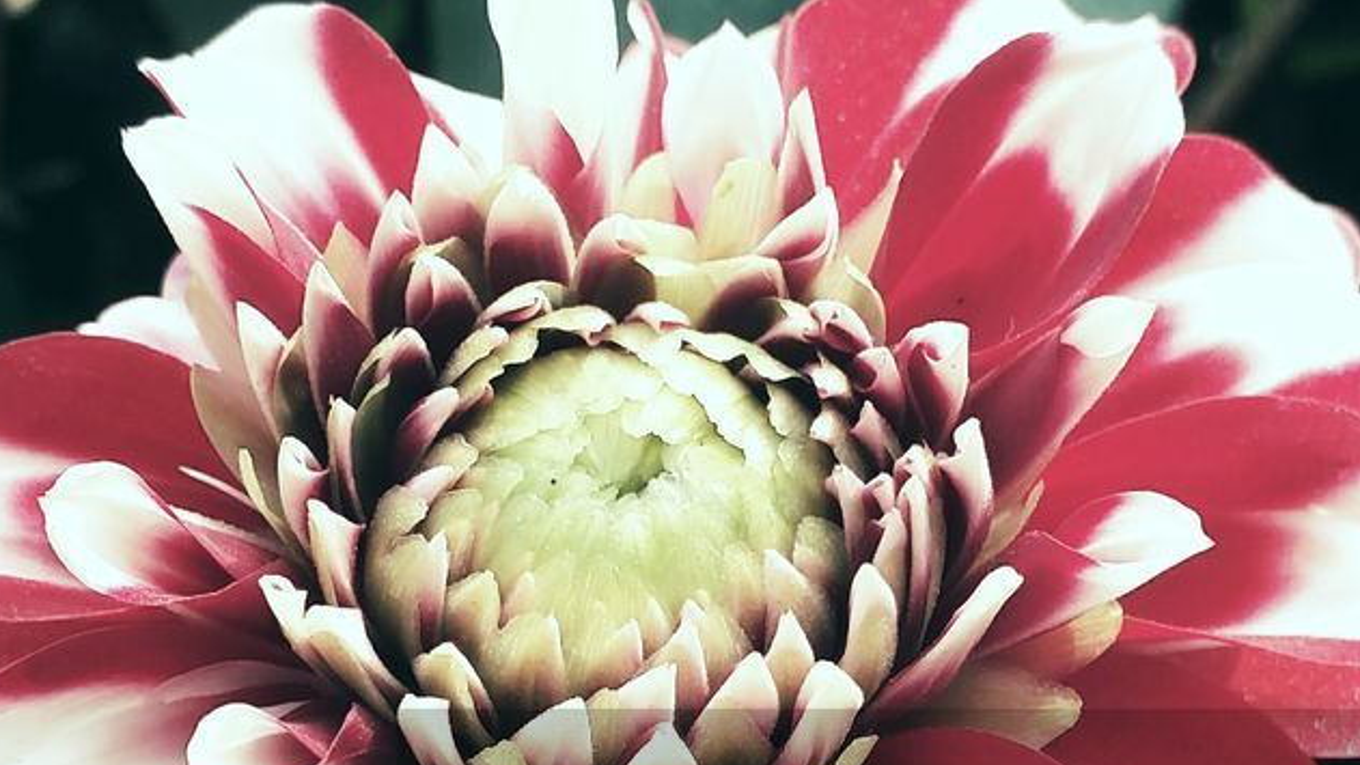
Is the pale green flower core at pixel <634, 498>'s width under 2 inches?
A: No B: Yes
B
